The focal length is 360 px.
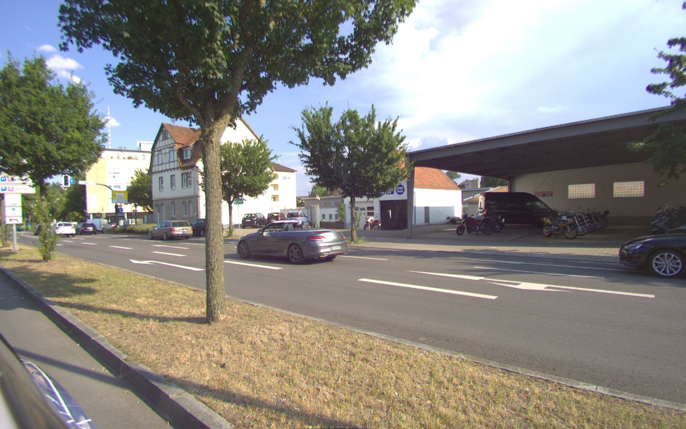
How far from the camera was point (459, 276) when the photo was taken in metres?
8.53

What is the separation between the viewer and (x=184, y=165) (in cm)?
3707

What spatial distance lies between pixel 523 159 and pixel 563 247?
36.8ft

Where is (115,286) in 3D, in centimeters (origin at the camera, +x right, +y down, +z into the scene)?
(-455, 146, 730)

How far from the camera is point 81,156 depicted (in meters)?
11.3

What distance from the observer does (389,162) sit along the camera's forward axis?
59.0 ft

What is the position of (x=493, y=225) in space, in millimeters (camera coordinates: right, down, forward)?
(9890, 722, 22640)

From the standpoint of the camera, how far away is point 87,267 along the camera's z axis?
10.5 meters

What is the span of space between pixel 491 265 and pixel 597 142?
12680mm

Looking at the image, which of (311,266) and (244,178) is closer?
(311,266)

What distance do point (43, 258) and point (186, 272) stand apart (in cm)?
769

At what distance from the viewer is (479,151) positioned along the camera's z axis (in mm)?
18063

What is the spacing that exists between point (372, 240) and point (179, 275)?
13.1 meters

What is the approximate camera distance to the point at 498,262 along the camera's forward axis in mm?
11149

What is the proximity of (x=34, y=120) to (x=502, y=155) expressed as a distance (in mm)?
21314

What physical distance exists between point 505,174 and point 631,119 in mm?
18205

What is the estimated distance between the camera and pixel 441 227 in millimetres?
30099

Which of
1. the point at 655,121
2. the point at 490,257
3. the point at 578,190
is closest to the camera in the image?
the point at 490,257

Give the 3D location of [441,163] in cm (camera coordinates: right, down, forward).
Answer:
(682, -320, 2342)

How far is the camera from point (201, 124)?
4.41 metres

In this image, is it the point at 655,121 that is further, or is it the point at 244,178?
the point at 244,178

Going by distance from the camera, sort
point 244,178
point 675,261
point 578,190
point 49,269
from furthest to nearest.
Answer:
1. point 578,190
2. point 244,178
3. point 49,269
4. point 675,261

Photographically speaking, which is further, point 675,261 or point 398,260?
point 398,260
